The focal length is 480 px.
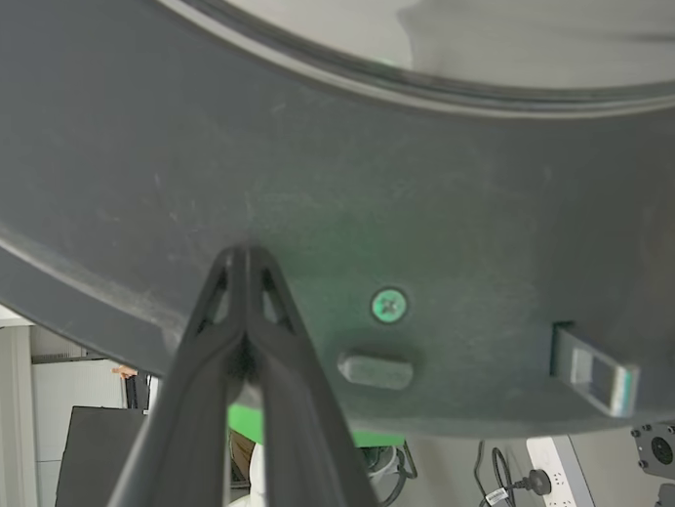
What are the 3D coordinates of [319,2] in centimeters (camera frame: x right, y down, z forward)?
(-0.4, -5.4, 10.1)

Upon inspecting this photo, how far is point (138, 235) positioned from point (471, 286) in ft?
0.251

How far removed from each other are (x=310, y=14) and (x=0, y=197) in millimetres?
79

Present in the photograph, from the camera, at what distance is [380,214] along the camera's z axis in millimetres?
111

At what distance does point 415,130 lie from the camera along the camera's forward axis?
10.5 centimetres

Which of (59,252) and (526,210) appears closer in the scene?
(59,252)

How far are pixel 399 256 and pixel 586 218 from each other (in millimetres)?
43

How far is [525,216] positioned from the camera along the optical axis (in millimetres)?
118

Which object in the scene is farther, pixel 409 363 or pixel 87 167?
pixel 409 363

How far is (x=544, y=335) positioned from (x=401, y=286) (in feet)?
0.121

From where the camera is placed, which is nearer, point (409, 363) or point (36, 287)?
point (36, 287)

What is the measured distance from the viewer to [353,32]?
0.338 ft

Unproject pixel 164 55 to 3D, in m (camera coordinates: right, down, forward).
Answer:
(-0.035, -0.041, 0.091)

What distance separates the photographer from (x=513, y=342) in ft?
0.415

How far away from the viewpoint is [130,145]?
95mm

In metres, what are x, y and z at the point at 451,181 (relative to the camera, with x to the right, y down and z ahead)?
(0.024, -0.016, 0.111)

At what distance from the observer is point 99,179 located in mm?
96

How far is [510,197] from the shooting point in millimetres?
116

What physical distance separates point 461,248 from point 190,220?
0.061 meters

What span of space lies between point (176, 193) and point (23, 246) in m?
0.036

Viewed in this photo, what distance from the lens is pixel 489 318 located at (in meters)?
0.123
